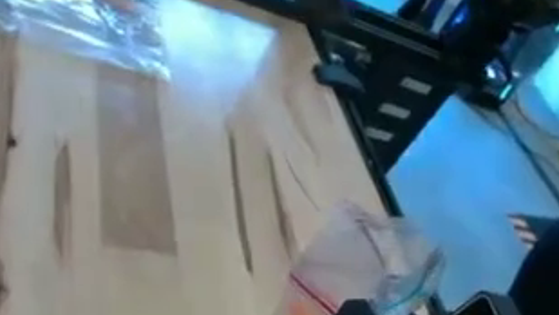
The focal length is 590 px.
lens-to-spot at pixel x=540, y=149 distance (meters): 2.7
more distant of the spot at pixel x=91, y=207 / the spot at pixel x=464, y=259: spot at pixel x=464, y=259
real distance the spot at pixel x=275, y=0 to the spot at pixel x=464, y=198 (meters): 1.6
